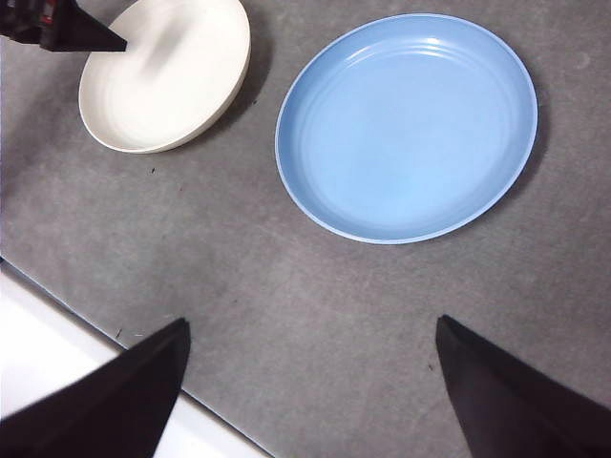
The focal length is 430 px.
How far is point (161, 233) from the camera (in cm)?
40.2
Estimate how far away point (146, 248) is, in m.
0.402
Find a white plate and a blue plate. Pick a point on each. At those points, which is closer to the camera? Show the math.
White plate: at (149, 97), depth ≈ 45.4 cm
Blue plate: at (406, 129), depth ≈ 35.4 cm
Comparison: 35.4 < 45.4
Closer to the camera: blue plate
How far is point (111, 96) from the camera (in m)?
0.460
